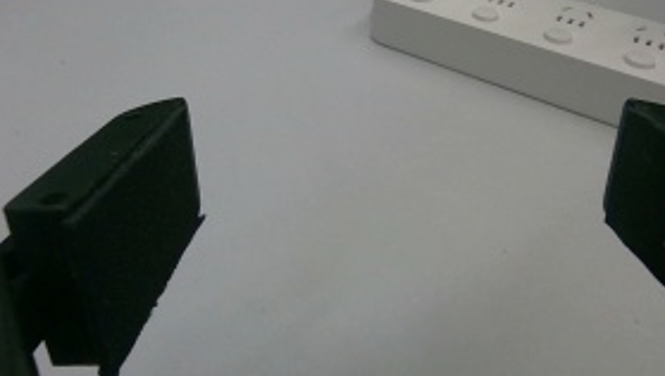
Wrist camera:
1. How far is the power strip at (558, 44) from me, looking through this camera, in cm? A rough figure will do.
26
2. Estimate how far from the lens point (268, 301) is. In cm, please. A rough figure will do.
20
3. Which of point (504, 205) and point (518, 70) is at the greater distance from the camera?
point (518, 70)
4. distance camera point (461, 358)
In cm, please. A rough figure will do.
18
